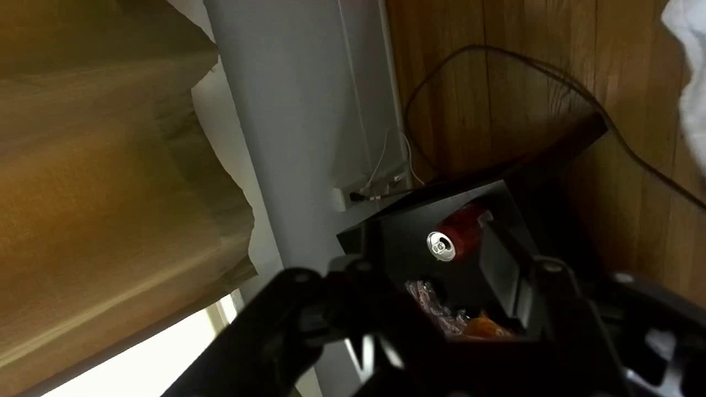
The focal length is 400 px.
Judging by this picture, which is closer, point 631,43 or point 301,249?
point 631,43

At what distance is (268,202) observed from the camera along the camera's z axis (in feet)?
3.327

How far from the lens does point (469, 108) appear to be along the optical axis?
1.202 metres

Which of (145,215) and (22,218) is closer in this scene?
(22,218)

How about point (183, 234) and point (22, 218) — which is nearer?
point (22, 218)

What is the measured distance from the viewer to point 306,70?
1.072 m

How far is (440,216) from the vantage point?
30.96 inches

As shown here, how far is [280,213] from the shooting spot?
41.06 inches

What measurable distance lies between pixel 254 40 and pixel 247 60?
5.3 cm

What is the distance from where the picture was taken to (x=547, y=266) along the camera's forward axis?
12.6cm

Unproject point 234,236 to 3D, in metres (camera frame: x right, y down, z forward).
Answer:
(-0.233, 0.067, 0.767)

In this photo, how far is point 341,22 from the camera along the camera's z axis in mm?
1149

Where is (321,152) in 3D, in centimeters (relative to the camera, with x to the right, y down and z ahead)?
(-10.0, -13.6, 113.2)

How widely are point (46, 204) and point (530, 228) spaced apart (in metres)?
0.764

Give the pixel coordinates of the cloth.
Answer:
(696, 72)

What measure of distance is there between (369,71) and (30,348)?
1.044m

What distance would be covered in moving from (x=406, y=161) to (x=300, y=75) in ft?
1.661

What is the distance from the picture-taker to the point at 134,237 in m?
0.661
